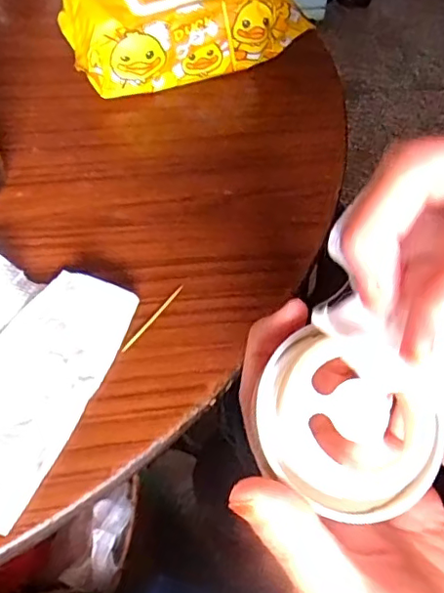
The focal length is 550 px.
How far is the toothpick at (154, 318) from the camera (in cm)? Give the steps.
Edges: (182, 287), (121, 352)
Physical size ≈ 5.8 cm
Size in pixels = sqrt((182 - 121)^2 + (352 - 287)^2) = 89 px
Distance = focal length * physical size / size in pixels = 550 * 5.8 / 89 = 35.8 cm
